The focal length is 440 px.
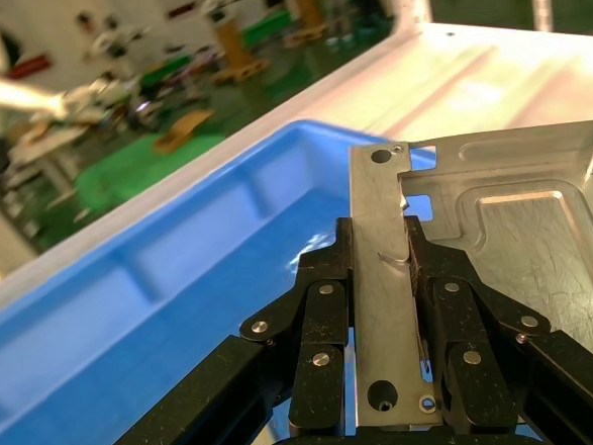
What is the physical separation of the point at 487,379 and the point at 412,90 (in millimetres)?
555

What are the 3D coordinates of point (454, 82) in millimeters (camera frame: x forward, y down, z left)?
(574, -190, -213)

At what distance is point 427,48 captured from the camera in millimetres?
667

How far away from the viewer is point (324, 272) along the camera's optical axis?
0.424ft

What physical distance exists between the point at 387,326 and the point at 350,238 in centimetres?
3.3

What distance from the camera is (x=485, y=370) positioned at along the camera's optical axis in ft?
0.29

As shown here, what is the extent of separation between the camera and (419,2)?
0.66 m

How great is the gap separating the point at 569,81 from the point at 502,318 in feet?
1.72

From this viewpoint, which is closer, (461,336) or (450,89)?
(461,336)

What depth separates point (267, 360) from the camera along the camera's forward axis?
10.4 cm

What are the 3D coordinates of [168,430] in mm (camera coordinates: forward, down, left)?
(83, 38, 23)

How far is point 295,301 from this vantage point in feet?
0.39

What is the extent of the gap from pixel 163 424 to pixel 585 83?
581 mm

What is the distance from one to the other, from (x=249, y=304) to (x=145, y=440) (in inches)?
11.04

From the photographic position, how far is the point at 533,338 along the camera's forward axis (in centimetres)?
9.4

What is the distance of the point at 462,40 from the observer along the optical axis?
65.6 centimetres

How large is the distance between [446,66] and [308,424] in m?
0.63

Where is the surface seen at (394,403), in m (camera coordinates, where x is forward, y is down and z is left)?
(0.114, 0.048, -0.026)

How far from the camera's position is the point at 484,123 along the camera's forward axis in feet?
1.60
